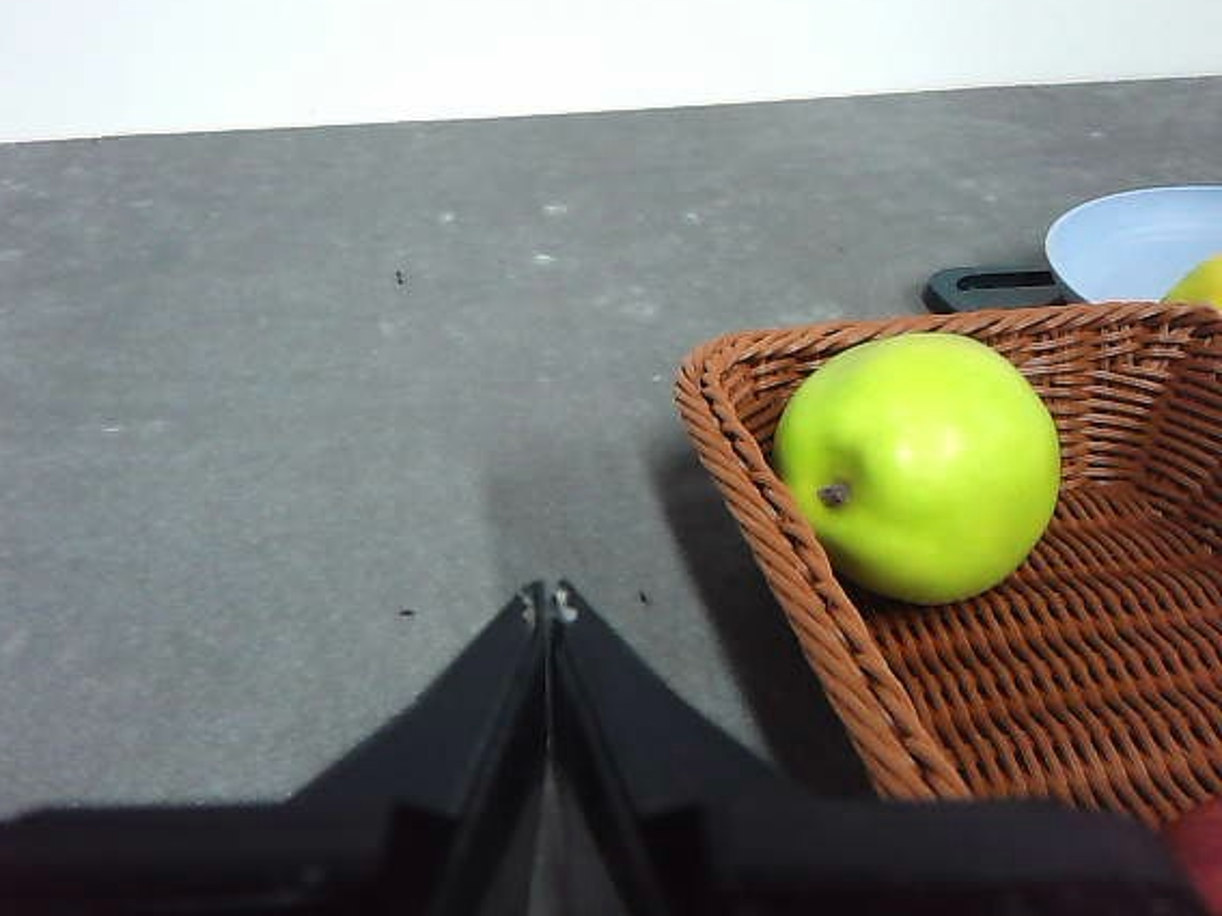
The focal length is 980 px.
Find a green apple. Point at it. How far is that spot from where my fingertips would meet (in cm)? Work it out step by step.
Where the fingertips would meet: at (547, 614), depth ~ 13.3 cm
Green apple: at (917, 442), depth ~ 24.1 cm
Forward = object depth - fingertip depth = 24.1 - 13.3 = 10.8 cm
Right of the fingertips ~ 9.1 cm
Down from the fingertips ~ -2.1 cm
Total distance = sqrt(forward**2 + right**2 + down**2) = sqrt(10.8**2 + 9.1**2 + (-2.1)**2) = 14.3 cm
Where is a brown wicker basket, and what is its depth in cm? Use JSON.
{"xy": [1065, 684], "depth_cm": 25.7}
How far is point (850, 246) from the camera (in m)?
0.528
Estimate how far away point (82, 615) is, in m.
0.300
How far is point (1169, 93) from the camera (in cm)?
76.3
